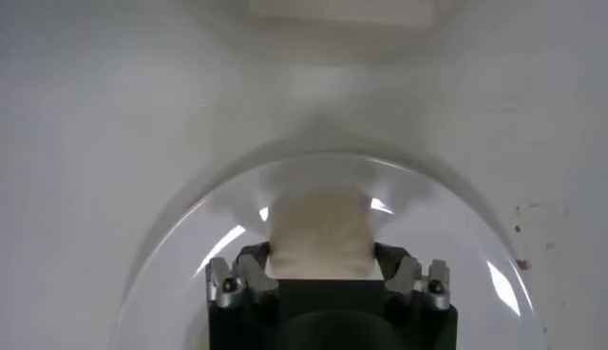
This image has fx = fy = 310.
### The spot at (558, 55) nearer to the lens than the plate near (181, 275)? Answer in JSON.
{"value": false}

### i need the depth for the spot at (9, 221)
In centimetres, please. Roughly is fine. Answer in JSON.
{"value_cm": 24}

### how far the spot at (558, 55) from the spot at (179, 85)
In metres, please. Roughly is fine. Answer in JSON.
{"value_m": 0.33}

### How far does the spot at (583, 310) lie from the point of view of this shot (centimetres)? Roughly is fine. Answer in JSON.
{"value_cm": 26}

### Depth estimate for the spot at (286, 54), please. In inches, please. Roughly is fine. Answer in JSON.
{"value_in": 10}

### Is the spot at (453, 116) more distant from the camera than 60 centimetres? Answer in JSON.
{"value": false}

